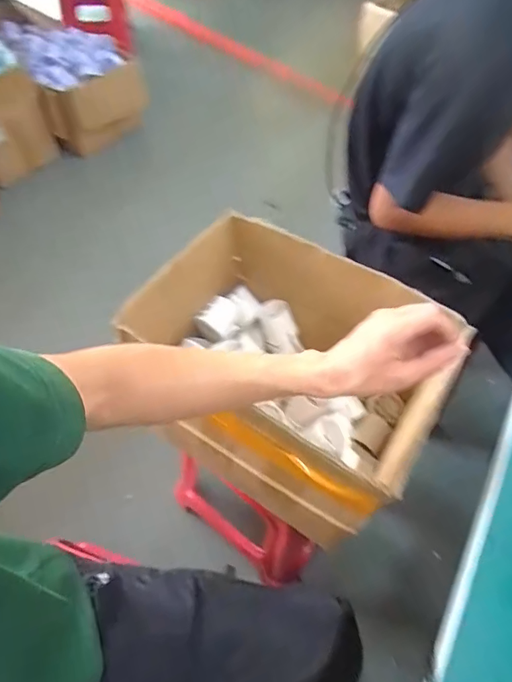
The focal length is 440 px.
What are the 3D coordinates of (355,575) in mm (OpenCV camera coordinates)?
(236, 557, 1044)

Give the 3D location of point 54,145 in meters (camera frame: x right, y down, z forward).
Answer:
(-0.766, -0.743, 1.676)

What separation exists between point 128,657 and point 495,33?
2.614 feet

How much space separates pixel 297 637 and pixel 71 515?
0.720m

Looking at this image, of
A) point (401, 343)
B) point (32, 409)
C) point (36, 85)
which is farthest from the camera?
point (36, 85)

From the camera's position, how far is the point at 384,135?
668mm

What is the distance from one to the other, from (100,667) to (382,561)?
80.5 cm

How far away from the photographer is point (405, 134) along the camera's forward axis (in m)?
0.625

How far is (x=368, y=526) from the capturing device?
3.591 ft

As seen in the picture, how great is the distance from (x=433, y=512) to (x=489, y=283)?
0.570 meters

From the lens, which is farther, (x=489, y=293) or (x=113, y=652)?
(x=489, y=293)

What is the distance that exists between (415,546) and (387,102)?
3.049ft

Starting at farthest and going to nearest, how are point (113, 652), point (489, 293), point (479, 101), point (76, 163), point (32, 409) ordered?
point (76, 163) → point (489, 293) → point (479, 101) → point (113, 652) → point (32, 409)

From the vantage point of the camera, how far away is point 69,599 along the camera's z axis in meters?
0.385

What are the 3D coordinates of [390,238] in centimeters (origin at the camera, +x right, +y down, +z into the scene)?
(24.0, -18.3, 78.6)

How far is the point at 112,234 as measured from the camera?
1.759 m

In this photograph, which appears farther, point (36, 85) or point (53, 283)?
point (53, 283)

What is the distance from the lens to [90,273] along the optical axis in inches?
72.32

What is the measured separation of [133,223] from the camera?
5.682ft

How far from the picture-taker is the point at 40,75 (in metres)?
1.601

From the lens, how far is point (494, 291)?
79.3cm

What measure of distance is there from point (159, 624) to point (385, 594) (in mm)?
703
